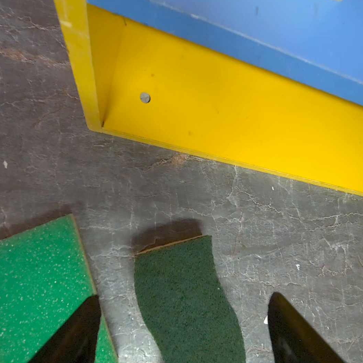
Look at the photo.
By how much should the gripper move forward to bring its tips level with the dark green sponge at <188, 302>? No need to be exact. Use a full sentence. Depth-wise, along the approach, the dark green sponge at <188, 302> lies in front of the fingers by 6cm.
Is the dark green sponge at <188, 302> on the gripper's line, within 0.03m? no
